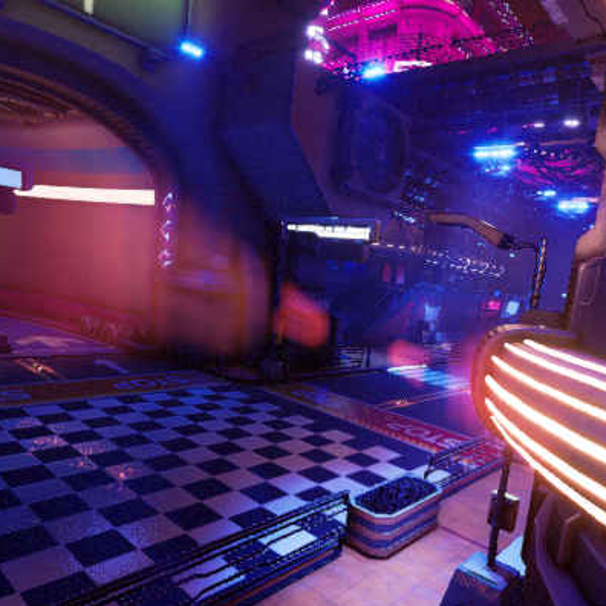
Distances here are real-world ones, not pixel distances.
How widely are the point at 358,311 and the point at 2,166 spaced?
28480 millimetres

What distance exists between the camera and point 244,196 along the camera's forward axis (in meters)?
25.1

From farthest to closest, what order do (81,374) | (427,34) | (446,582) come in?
(427,34) > (81,374) > (446,582)

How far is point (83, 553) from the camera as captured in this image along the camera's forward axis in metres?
8.55

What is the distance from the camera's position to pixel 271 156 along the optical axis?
877 inches

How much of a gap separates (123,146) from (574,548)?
1127 inches

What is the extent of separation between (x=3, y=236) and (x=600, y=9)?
3694cm

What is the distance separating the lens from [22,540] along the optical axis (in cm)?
883

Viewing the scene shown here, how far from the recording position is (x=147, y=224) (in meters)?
29.4

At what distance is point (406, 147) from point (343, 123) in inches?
154

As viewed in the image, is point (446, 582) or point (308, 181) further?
point (308, 181)

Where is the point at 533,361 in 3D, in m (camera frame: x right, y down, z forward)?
(1.39, 0.36, 2.78)

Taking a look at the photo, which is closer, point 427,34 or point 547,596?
point 547,596

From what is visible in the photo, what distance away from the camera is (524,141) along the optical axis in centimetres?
836

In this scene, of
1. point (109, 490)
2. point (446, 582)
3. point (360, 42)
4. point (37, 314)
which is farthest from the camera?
point (360, 42)

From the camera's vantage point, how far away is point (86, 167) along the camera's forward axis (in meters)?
31.7

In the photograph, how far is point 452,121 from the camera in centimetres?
3333

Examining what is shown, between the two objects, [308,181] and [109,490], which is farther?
[308,181]

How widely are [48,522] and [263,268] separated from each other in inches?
717

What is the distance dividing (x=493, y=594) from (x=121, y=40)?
2203 cm

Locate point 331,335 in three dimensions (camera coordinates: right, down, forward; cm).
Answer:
(168, 189, 2656)

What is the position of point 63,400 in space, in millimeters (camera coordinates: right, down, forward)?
(-7781, 3314, 17106)

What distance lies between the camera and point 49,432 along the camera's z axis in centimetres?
1409
